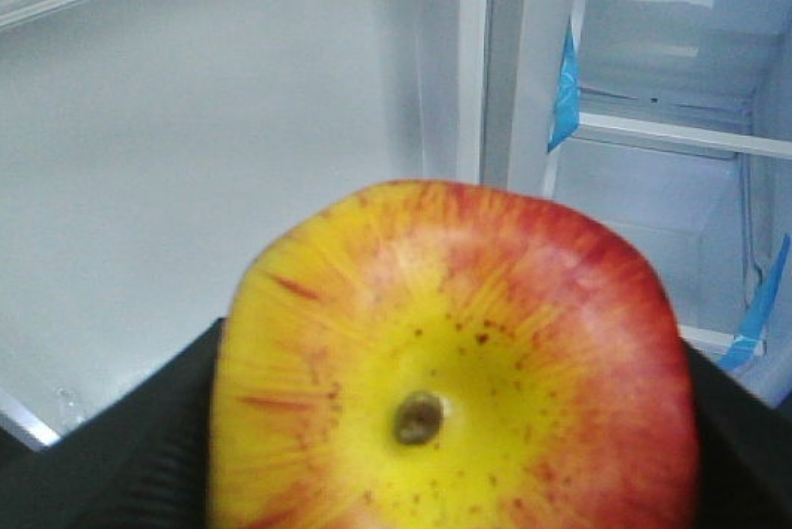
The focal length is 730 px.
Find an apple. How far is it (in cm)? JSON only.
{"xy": [453, 389], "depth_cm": 9.0}
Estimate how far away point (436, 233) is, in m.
0.096
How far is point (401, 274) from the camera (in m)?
0.093
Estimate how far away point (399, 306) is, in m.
0.092
